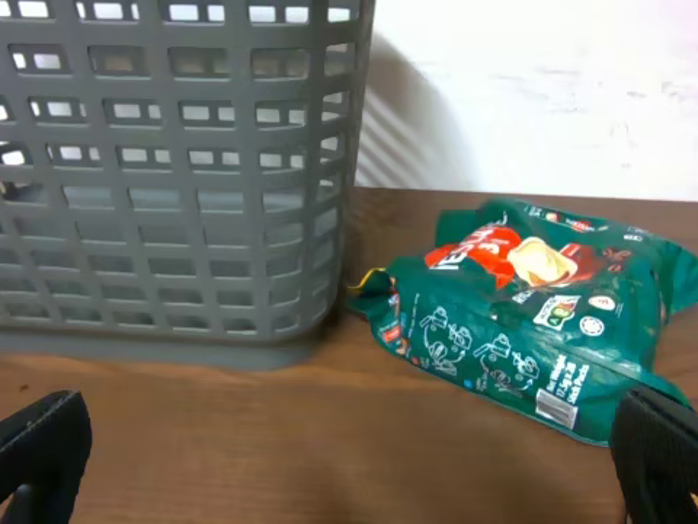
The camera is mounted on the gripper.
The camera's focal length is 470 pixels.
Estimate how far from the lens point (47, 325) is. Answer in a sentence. From the lens, point (47, 325) is about 32.5 centimetres away.
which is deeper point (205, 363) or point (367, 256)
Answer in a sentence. Depth comparison of point (205, 363) and point (367, 256): the farther is point (367, 256).
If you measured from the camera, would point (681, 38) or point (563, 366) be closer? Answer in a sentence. Depth-wise, of point (681, 38) and point (563, 366), the nearer is point (563, 366).
